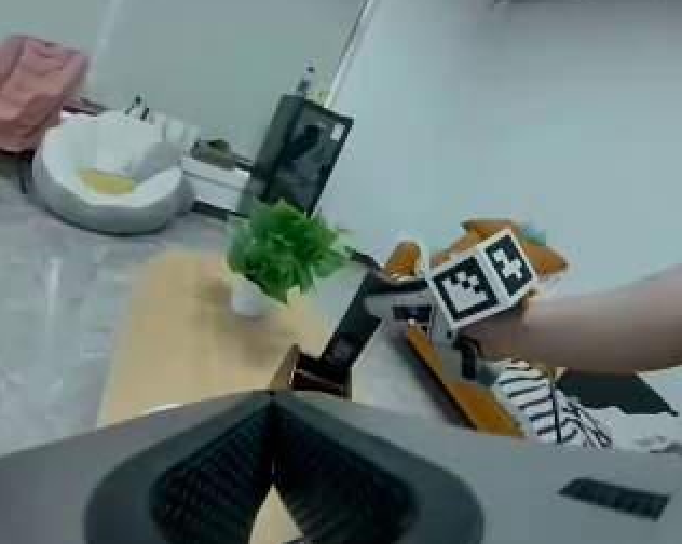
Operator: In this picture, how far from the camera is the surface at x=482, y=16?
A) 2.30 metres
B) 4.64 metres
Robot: A) 2.30 metres
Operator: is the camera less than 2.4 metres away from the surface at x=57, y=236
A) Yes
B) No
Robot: A) Yes
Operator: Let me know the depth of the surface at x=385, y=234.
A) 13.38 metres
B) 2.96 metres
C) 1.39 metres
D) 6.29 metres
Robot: B) 2.96 metres
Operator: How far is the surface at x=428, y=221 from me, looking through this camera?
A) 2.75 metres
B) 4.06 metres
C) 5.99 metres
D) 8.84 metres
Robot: A) 2.75 metres
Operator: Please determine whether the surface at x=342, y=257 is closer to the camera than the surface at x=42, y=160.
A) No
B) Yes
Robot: B) Yes
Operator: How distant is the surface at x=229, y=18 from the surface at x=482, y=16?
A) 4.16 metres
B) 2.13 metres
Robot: B) 2.13 metres
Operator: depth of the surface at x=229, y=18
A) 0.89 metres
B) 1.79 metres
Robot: B) 1.79 metres
